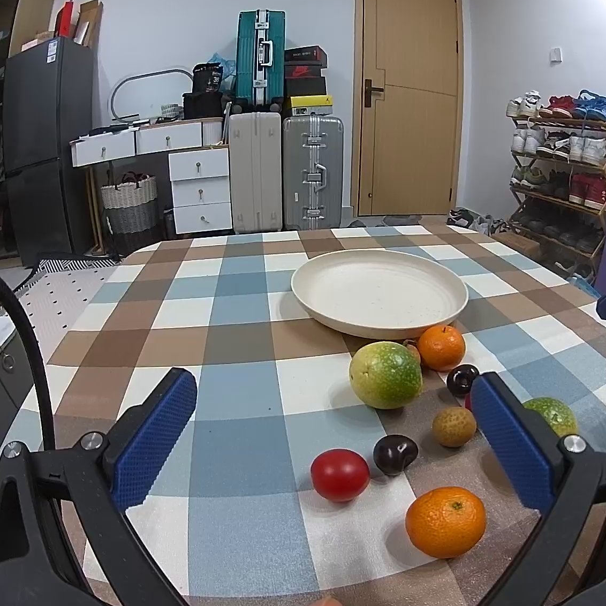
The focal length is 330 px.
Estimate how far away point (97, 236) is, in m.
1.78
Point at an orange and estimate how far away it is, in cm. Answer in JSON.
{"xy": [444, 521], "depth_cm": 11.4}
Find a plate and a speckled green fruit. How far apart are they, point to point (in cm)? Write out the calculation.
Plate: pixel (376, 294), depth ≈ 38.6 cm
Speckled green fruit: pixel (385, 374), depth ≈ 20.4 cm
Offset in the image plane ≈ 4.5 cm
Depth offset = 38.6 − 20.4 = 18.2 cm
Straight-line distance = √(offset in the image plane² + depth offset²) = √(4.5² + 18.2²) = 18.7 cm
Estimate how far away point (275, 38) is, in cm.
149.7
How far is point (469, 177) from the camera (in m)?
2.49
